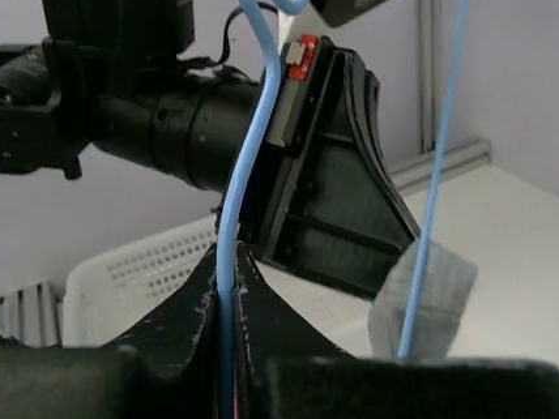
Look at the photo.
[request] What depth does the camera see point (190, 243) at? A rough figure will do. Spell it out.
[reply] Sixty-eight centimetres
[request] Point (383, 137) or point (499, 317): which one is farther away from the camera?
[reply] Point (383, 137)
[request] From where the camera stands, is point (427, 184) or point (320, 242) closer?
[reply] Point (320, 242)
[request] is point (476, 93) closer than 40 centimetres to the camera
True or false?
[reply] False
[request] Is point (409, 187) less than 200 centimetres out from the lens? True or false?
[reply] True
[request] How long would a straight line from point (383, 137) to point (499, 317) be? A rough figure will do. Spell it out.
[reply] Forty-three centimetres
